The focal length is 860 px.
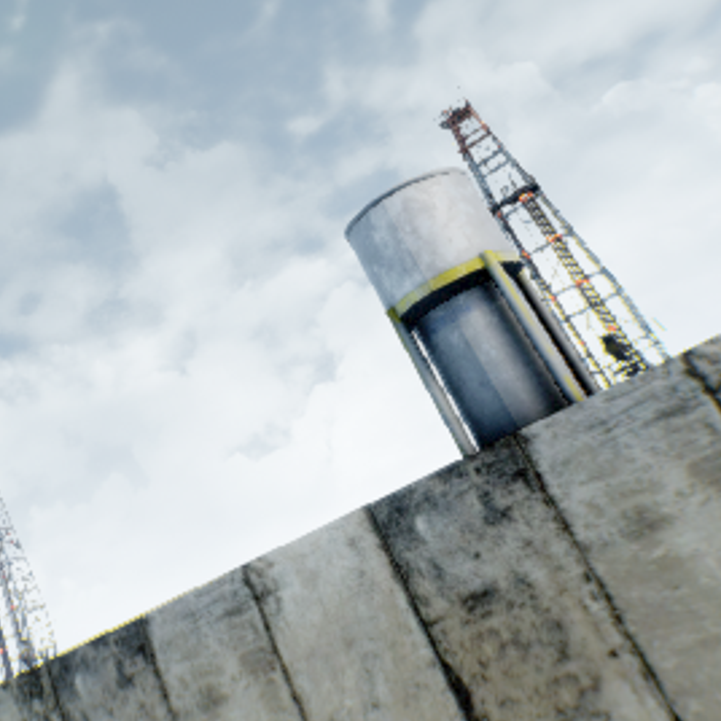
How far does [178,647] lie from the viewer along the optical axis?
301 inches

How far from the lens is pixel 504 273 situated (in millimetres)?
25110

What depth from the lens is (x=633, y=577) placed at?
628cm

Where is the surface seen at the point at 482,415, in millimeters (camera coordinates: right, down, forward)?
(2992, 1281, 25280)

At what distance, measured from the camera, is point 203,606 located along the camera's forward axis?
7563 mm

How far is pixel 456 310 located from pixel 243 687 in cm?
1880

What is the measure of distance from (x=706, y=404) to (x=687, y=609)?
1244 mm

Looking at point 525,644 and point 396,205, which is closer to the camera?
point 525,644

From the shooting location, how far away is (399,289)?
25.8 metres

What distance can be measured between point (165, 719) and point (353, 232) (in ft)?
66.7

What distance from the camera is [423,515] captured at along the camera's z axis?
682 cm

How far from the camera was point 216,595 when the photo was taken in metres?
7.51

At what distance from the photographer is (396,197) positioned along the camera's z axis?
25652mm

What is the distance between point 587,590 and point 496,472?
884 millimetres

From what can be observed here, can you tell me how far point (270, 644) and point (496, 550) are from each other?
2015mm

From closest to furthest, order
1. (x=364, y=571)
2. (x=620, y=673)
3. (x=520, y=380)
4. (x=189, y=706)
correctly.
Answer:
(x=620, y=673) → (x=364, y=571) → (x=189, y=706) → (x=520, y=380)

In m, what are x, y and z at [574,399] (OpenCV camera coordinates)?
(5.11, 0.76, 24.28)

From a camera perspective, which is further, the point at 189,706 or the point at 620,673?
the point at 189,706

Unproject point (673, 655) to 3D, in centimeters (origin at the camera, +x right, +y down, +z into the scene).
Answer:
(178, 171, 620)

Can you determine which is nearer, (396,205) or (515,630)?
(515,630)

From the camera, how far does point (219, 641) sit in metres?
7.49

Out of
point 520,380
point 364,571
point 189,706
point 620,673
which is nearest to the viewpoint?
point 620,673

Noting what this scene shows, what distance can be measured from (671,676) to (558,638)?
645 millimetres
